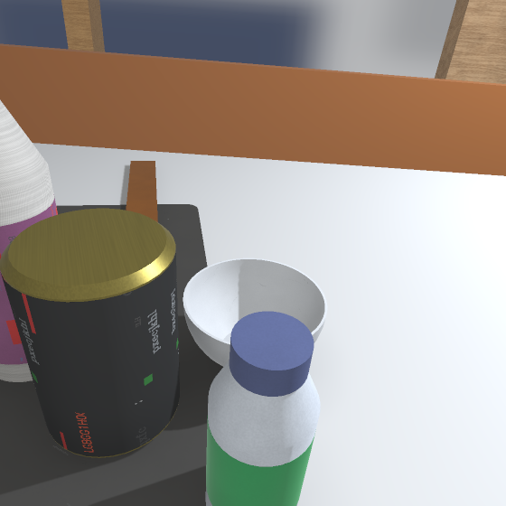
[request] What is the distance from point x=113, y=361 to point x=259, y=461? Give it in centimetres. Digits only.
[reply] 7.4
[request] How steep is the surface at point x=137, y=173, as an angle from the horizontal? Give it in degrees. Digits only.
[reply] 0
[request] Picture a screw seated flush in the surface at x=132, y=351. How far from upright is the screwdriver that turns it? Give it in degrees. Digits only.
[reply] 90
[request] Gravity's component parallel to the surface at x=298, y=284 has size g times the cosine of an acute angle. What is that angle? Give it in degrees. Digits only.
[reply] 9
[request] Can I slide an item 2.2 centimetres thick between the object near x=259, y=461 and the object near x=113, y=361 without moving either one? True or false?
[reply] true
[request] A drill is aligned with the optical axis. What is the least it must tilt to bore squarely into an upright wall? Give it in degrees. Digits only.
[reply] 32
